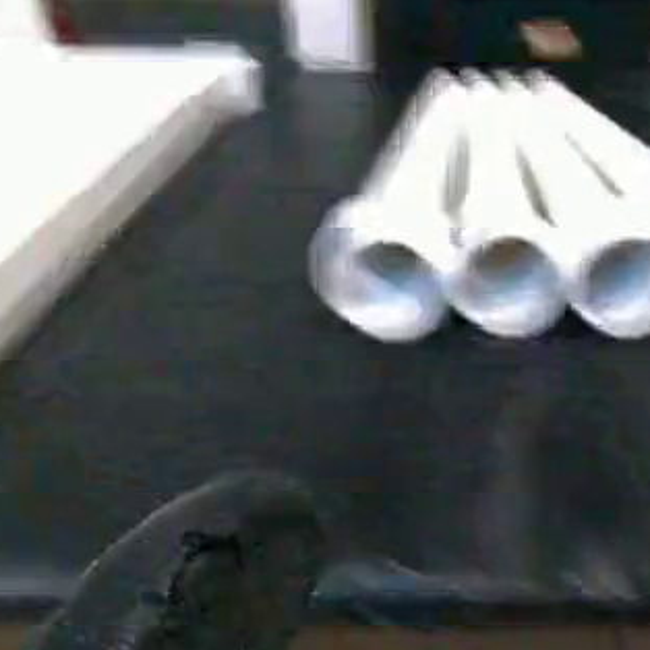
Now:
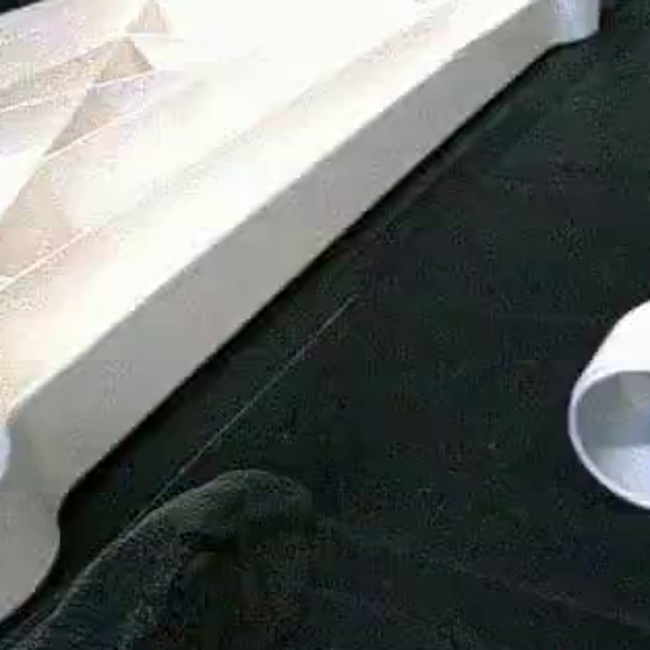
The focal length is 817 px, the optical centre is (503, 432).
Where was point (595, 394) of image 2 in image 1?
[348, 280]
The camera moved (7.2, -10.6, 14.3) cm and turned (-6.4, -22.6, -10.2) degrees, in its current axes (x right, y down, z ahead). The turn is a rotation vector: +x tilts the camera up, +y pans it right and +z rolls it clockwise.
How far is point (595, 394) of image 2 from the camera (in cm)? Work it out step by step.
In image 1: (348, 280)
Lens distortion: small
Without the rotation = (348, 280) rotated by (6.4, 22.6, 10.2) degrees = (713, 184)
Shift in y = 184 − 394 = -210 px
Pixels from centre = 184 − 432 = -248 px
Depth = (focal length × move down − pixels from centre × move ahead) / shift = (817 × (-10.6) − (-248) × 14.3) / (-210) = (-8660.2 − (-3546.4)) / (-210) = -5113.8 / (-210) = 24.4 cm
